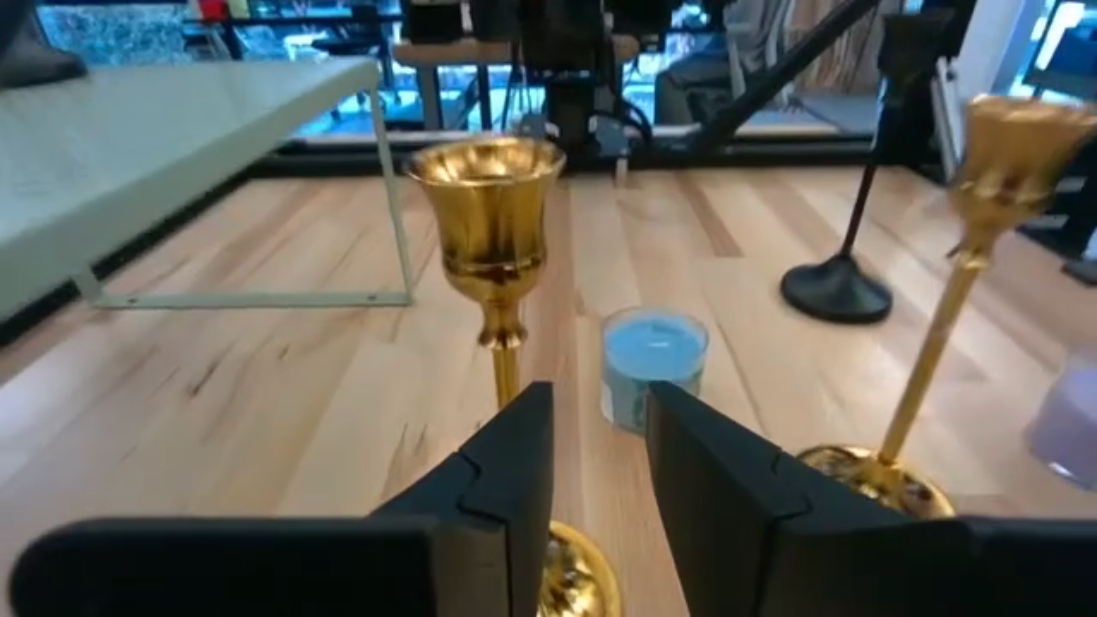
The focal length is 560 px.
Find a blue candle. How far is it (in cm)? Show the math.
Pixel: (653, 340)
Endpoints: (604, 369), (702, 372)
Size in pixels = √((702 - 604)² + (372 - 369)²) = 98 px
Physical size ≈ 4.4 cm
Distance from the camera = focal length · physical size / size in pixels = 560 · 4.4 / 98 = 25.1 cm
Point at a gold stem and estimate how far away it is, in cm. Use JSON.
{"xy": [969, 266], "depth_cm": 16.0}
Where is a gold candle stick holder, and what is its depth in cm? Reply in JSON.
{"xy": [1025, 134], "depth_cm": 13.9}
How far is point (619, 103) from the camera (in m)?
0.603
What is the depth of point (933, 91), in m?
0.553
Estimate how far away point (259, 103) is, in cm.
20.4
